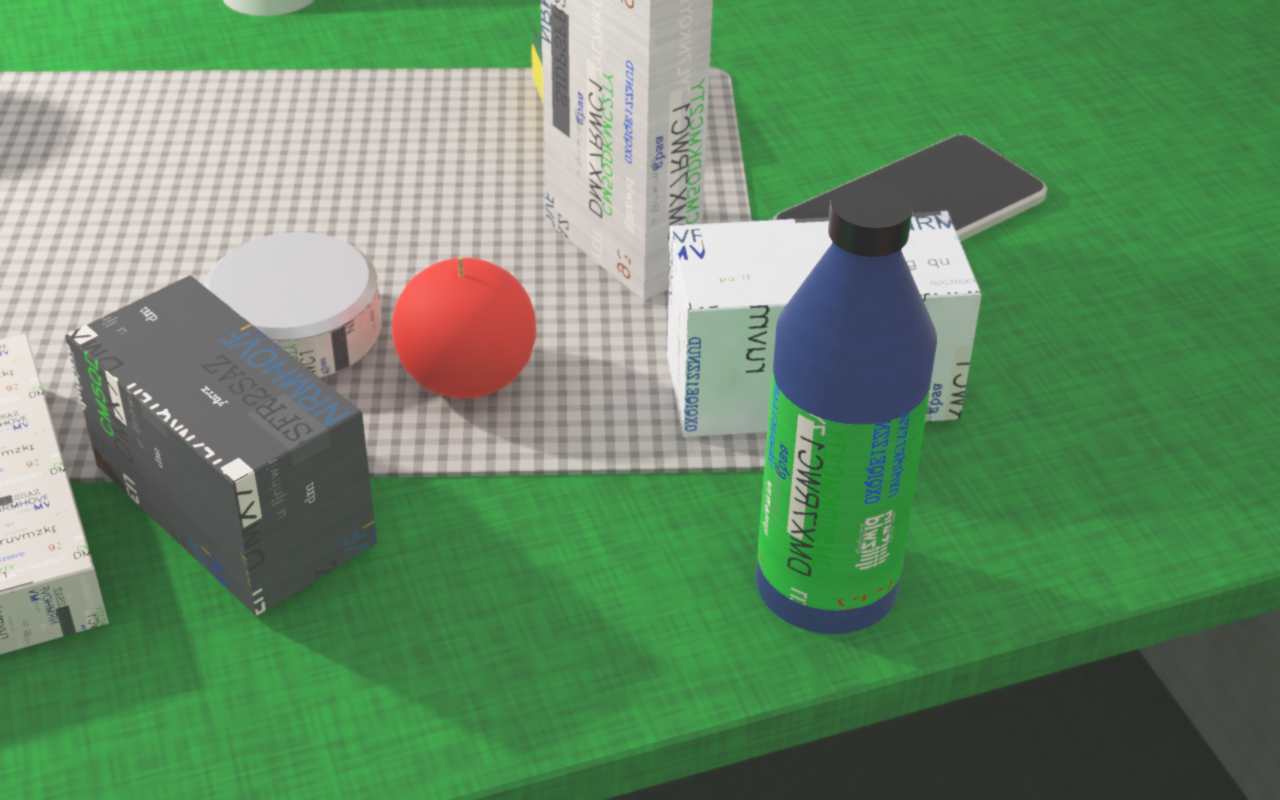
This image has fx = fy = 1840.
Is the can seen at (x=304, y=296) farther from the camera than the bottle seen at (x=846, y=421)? yes
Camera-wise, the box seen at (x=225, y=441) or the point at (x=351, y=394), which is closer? the box seen at (x=225, y=441)
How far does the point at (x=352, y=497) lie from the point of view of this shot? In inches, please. around 30.8 inches
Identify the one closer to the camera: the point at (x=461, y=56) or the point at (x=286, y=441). the point at (x=286, y=441)
